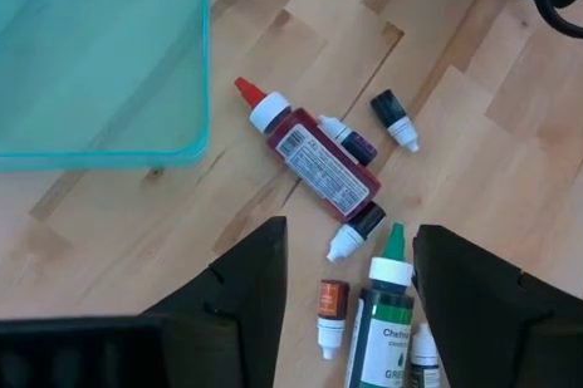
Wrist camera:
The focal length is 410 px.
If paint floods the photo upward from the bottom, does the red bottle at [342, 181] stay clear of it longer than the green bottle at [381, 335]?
yes

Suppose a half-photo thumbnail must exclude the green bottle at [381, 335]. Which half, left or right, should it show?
left

